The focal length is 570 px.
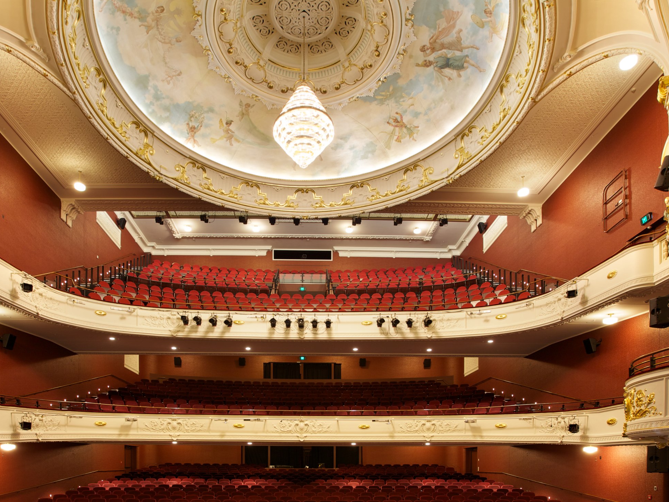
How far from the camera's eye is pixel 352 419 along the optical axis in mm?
14536

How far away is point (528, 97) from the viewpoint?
12.2m

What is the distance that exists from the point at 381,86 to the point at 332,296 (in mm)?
7349

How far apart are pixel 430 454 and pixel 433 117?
11845mm

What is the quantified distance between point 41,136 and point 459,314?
11445 millimetres

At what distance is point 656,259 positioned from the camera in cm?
1011

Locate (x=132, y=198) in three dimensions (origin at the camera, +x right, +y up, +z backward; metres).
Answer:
(-5.85, 1.51, -16.22)

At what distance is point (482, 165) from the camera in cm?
1499

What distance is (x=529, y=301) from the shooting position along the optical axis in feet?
46.4

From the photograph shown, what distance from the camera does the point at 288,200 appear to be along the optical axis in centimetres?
1725

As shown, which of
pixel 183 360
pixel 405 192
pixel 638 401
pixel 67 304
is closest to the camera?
pixel 638 401

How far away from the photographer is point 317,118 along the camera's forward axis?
41.1 feet

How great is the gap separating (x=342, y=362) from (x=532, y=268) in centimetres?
868

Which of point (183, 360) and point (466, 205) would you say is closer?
point (466, 205)

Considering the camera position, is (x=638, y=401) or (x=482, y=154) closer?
(x=638, y=401)

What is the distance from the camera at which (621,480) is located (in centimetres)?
1189

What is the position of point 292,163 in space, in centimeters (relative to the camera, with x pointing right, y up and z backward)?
(-130, 268, -1754)

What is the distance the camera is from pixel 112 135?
530 inches

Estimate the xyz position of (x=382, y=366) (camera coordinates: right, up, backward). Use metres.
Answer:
(1.85, -4.52, -22.21)

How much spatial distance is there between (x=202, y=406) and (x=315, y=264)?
866cm

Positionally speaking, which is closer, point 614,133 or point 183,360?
point 614,133

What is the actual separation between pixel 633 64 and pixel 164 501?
12103 millimetres

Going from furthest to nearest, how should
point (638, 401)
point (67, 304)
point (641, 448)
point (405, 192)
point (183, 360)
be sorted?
point (183, 360) > point (405, 192) > point (67, 304) > point (641, 448) > point (638, 401)
